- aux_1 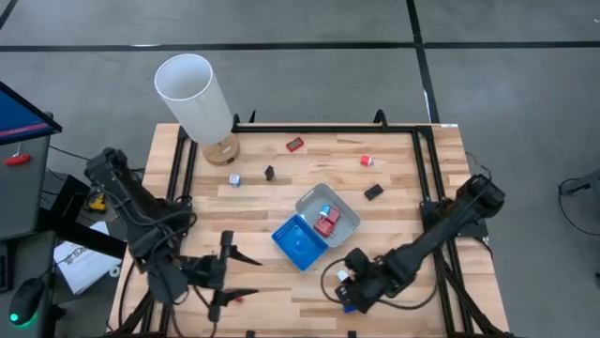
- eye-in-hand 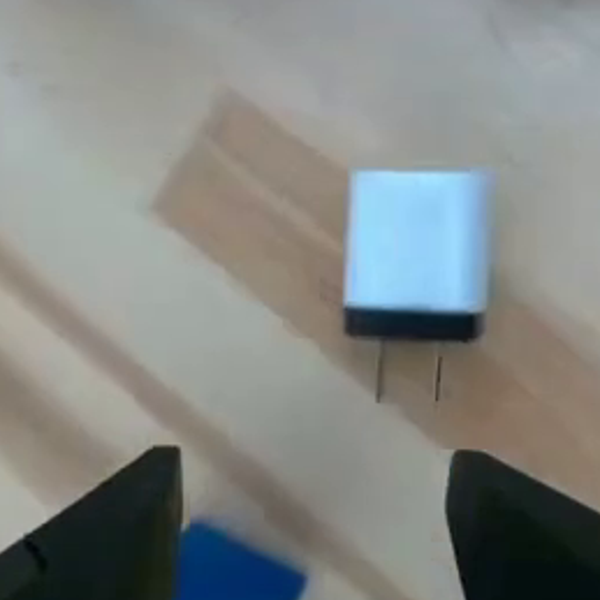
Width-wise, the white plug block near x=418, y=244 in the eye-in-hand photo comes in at 2.9 centimetres.
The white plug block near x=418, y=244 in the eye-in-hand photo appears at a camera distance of 15.0 centimetres.
